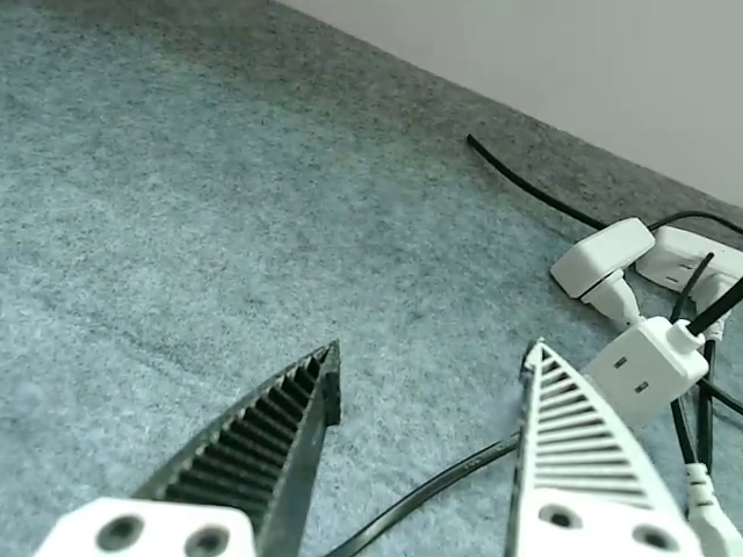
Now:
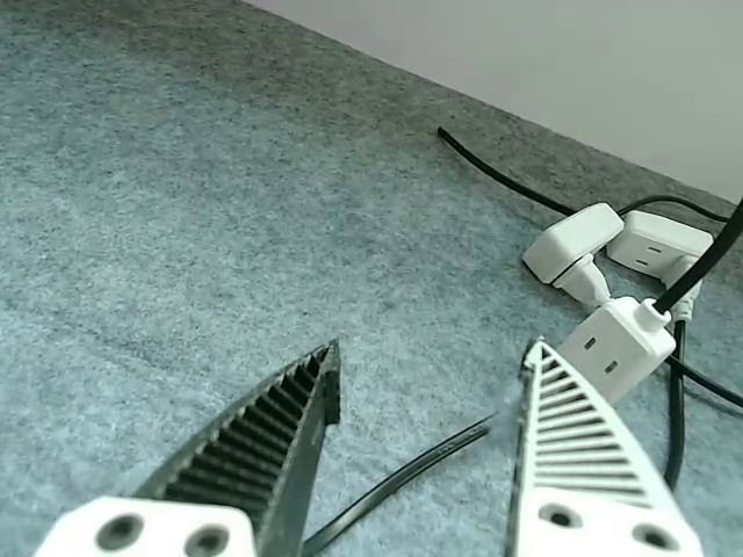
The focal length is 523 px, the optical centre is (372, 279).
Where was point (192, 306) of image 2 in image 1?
[223, 312]
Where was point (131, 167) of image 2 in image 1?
[166, 169]
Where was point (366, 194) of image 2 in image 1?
[395, 201]
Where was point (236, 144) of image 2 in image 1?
[267, 148]
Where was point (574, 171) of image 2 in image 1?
[604, 182]
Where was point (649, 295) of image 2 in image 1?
[682, 315]
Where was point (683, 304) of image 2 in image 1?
[715, 325]
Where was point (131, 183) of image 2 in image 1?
[166, 186]
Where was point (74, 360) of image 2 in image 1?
[110, 362]
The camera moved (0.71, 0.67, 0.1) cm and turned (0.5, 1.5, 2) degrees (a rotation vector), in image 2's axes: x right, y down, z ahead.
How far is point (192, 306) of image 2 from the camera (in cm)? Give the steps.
Same point in image 1: (223, 312)
Lens distortion: small
Corrected for the turn = (223, 312) rotated by (-0.5, -1.5, -2) degrees = (209, 322)
Shift in x = 209 − 192 = 17 px
Pixels from centre = 209 − 372 = -163 px
Depth = (focal length × move right − pixels from centre × move ahead) / shift = (523 × 0.71 − (-163) × 0.1) / 17 = (371.33 − (-16.3)) / 17 = 387.63 / 17 = 22.8 cm
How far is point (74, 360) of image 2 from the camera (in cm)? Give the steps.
Same point in image 1: (110, 362)
Lens distortion: small
Corrected for the turn = (110, 362) rotated by (-0.5, -1.5, -2) degrees = (95, 377)
Shift in x = 95 − 74 = 21 px
Pixels from centre = 95 − 372 = -277 px
Depth = (focal length × move right − pixels from centre × move ahead) / shift = (523 × 0.71 − (-277) × 0.1) / 21 = (371.33 − (-27.7)) / 21 = 399.03 / 21 = 19.0 cm
